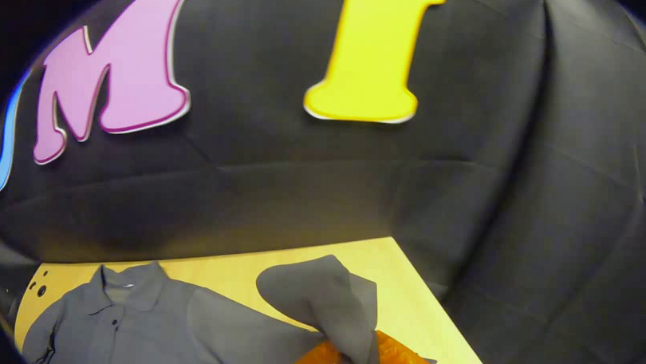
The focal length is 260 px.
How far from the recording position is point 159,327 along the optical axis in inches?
9.01

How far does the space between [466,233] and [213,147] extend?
1.622 feet

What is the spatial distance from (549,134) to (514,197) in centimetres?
16.8

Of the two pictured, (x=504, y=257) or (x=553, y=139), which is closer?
(x=553, y=139)

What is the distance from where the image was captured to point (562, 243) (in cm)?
32.4

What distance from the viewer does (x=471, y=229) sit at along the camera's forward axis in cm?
46.4

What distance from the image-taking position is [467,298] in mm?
488

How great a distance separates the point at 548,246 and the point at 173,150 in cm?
64.6

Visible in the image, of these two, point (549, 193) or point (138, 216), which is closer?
point (138, 216)

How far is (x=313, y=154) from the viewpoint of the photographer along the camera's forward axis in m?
0.29

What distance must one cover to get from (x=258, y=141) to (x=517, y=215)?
1.620 feet

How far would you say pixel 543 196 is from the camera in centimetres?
36.0

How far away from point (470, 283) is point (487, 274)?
57 millimetres

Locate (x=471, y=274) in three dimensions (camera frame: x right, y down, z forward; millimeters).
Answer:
(348, 237, 487)

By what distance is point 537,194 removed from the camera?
14.54 inches

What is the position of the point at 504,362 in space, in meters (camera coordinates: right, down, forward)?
(0.456, 0.502, 0.364)

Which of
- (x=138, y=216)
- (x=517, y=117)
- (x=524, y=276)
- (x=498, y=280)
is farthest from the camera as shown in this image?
(x=498, y=280)

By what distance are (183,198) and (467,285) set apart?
616 mm

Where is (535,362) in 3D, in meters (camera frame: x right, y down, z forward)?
(0.503, 0.465, 0.292)

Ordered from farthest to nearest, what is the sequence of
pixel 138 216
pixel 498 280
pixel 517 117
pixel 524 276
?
1. pixel 498 280
2. pixel 524 276
3. pixel 517 117
4. pixel 138 216

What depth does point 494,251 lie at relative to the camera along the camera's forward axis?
445 mm

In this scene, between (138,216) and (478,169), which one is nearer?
(138,216)

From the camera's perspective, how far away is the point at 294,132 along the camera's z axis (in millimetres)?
274
